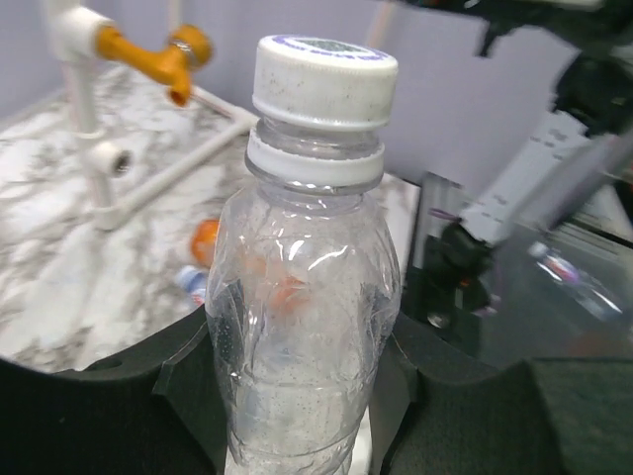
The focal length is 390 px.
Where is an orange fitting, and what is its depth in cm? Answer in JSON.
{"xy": [170, 66], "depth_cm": 34.5}
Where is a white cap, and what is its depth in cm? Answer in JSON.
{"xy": [326, 84], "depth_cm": 7.1}
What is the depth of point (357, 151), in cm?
8.1
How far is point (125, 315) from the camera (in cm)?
49.5
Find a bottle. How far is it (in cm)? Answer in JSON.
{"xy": [304, 287], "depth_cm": 8.5}
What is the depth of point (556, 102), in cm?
44.4
